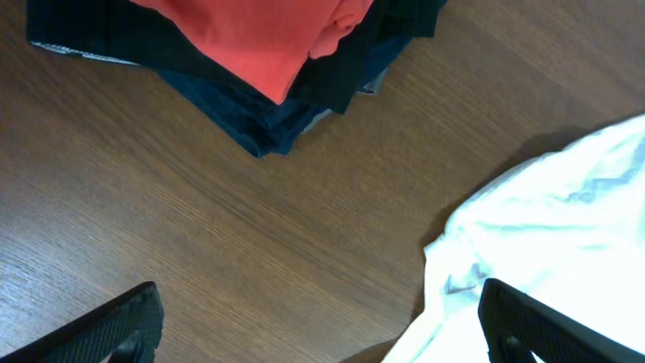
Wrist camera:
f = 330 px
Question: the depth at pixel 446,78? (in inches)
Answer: 11.8 inches

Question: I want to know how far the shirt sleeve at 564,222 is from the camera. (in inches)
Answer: 11.9 inches

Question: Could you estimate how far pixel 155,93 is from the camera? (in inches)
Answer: 10.7 inches

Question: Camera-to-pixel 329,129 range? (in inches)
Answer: 11.3 inches

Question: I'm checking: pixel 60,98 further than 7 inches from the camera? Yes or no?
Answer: yes

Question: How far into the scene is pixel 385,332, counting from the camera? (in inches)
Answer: 11.1 inches

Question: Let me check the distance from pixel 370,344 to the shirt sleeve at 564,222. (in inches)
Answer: 8.4 inches

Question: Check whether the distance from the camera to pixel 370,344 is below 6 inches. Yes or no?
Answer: no

